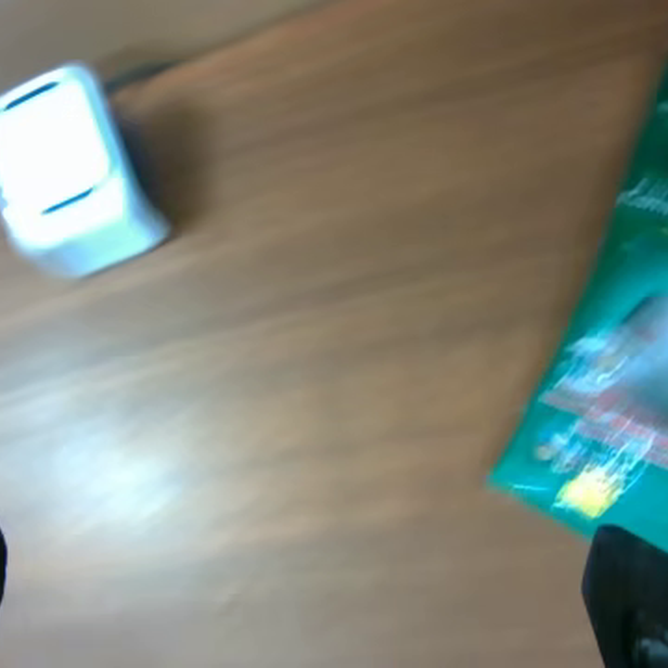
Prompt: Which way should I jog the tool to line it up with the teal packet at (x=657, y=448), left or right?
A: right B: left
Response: A

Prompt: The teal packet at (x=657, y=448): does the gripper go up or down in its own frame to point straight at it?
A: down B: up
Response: A

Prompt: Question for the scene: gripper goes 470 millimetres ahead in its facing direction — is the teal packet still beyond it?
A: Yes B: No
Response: B

